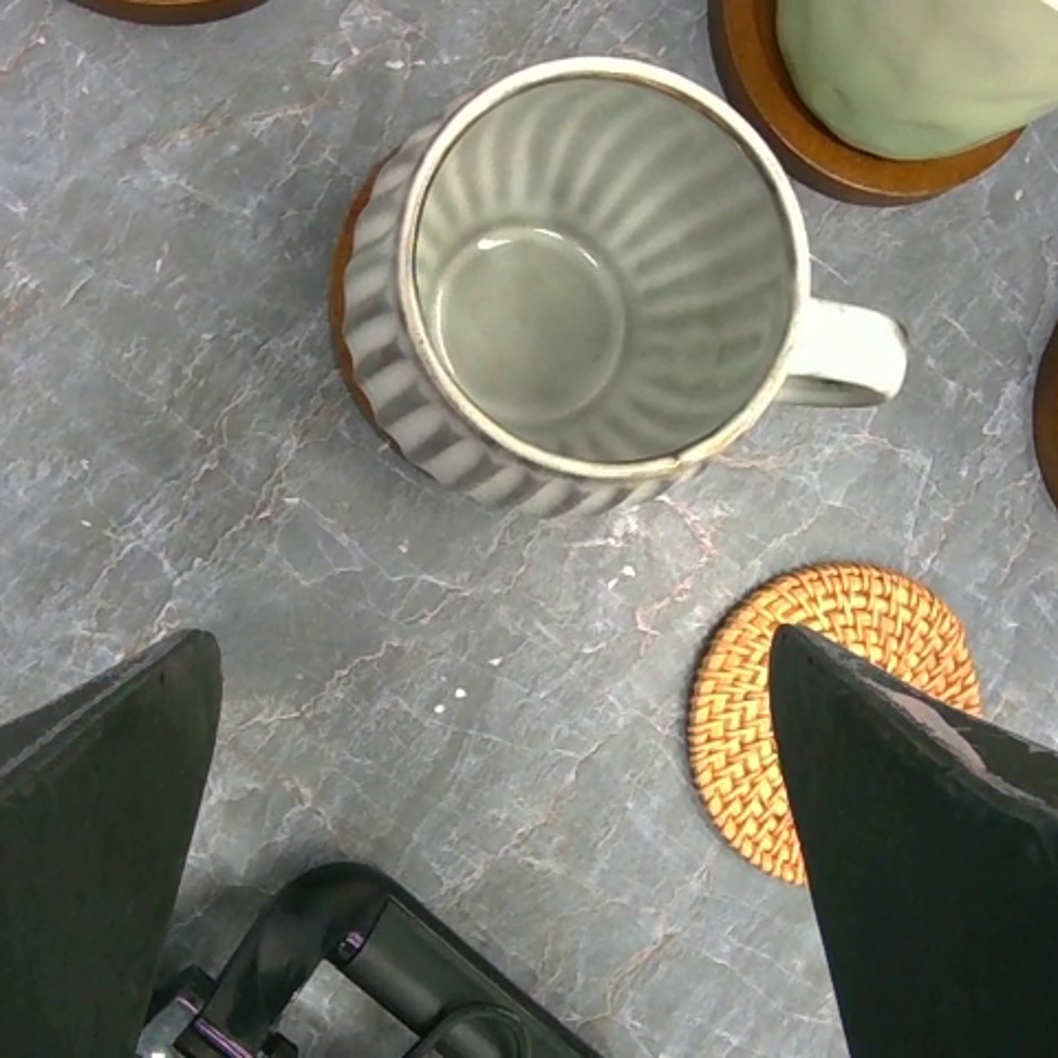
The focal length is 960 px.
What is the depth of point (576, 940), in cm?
28.3
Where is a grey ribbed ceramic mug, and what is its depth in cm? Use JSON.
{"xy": [587, 320], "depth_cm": 26.6}
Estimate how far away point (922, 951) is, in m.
0.10
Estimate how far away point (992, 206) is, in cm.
30.3
